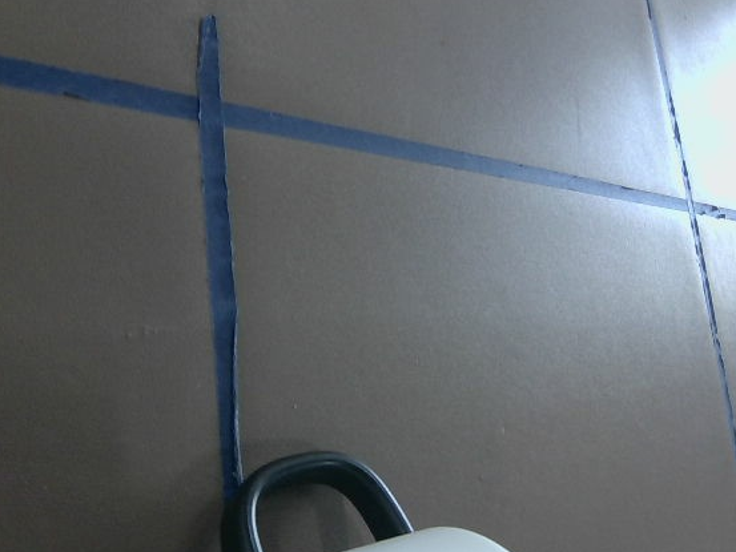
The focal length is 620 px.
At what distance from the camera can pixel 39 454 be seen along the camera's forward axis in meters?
0.174

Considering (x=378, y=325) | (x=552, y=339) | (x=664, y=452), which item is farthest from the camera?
(x=664, y=452)

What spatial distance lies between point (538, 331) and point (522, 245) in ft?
0.154

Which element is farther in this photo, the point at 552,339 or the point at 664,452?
the point at 664,452

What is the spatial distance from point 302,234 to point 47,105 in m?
0.097

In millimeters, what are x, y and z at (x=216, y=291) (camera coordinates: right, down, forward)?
(-53, 6, 216)

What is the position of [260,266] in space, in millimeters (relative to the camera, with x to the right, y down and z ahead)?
(-40, -3, 229)

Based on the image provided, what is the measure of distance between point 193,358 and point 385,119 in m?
0.142

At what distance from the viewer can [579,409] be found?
1.109 feet

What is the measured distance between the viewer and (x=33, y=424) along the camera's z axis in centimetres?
17.4

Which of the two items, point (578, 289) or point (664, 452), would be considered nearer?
point (578, 289)

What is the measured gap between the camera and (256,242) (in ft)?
0.755

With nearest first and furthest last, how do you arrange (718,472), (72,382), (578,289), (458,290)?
(72,382), (458,290), (578,289), (718,472)

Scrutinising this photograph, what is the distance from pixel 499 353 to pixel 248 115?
0.537 ft

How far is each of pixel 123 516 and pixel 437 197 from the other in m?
0.189

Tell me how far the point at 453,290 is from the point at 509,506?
0.342 ft

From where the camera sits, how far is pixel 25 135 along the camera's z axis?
7.34 inches

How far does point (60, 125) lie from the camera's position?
193 mm

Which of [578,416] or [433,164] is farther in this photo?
[578,416]

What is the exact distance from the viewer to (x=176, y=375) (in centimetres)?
20.2

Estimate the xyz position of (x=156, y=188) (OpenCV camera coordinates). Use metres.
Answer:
(-0.071, -0.030, 0.209)

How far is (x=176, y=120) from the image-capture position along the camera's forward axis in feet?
0.716

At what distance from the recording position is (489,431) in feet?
0.950
